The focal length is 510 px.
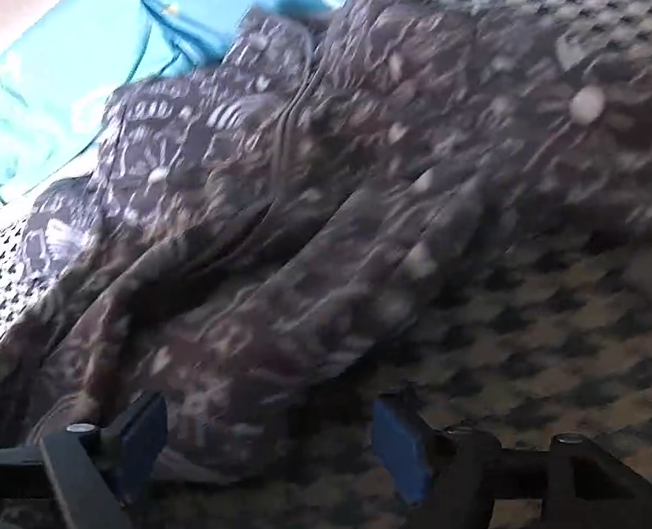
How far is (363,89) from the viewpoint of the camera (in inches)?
13.29

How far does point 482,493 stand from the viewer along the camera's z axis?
0.232ft

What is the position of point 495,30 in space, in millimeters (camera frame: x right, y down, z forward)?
(102, -137, 267)

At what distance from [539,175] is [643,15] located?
0.19 meters

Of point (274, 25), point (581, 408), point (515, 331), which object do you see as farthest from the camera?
point (274, 25)

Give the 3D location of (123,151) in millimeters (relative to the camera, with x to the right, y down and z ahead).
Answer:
(-148, -85, 349)

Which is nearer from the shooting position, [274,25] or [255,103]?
[255,103]

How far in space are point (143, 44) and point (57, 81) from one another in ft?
0.38

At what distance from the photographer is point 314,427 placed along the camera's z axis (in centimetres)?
19.7

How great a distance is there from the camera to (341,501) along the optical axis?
0.567 ft

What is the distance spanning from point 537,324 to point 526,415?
0.123 feet

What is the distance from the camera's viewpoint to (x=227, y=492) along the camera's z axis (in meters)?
0.19

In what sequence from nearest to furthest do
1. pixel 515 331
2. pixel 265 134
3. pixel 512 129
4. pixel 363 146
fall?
pixel 515 331
pixel 512 129
pixel 363 146
pixel 265 134

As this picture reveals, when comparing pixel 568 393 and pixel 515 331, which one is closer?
pixel 568 393

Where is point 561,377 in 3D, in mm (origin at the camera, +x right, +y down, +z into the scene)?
(86, 39, 168)

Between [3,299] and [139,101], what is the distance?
25.1cm

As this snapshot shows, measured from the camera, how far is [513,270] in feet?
0.67

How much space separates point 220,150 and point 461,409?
24.3 cm

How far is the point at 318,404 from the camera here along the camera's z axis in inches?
7.99

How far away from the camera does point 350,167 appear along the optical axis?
283mm

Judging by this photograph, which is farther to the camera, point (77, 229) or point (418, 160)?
point (77, 229)

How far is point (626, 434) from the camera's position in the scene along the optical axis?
0.14 meters

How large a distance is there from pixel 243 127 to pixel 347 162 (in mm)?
93
